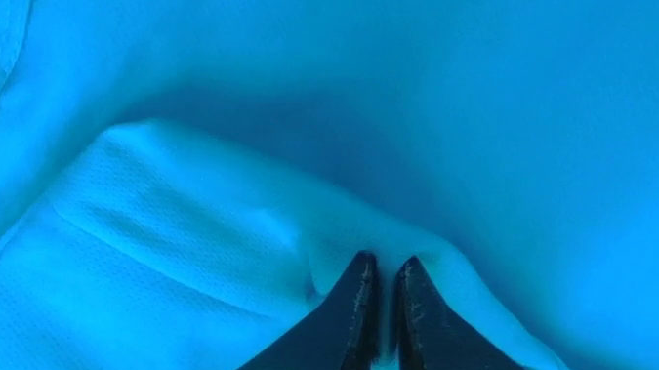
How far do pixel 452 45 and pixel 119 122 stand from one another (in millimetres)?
93

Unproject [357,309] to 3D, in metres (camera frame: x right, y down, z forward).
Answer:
(0.005, 0.021, 0.106)

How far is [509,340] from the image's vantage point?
0.208m

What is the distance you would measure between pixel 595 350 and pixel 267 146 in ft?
0.456

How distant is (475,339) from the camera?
91 mm

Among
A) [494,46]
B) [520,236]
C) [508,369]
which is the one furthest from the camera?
[520,236]

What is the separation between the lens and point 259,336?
7.77 inches

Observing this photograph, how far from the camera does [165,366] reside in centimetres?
20.6

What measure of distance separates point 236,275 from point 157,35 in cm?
6.9

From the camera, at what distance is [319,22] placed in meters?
0.166

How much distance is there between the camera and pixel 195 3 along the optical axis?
0.536 feet

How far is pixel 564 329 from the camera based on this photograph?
0.215m

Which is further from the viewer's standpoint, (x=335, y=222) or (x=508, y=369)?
(x=335, y=222)

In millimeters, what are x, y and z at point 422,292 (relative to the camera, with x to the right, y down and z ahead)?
(17, 19, 114)

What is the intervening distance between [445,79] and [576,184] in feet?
0.179

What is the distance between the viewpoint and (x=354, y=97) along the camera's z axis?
17.5 centimetres

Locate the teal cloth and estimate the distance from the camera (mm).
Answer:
(635,49), 169 mm
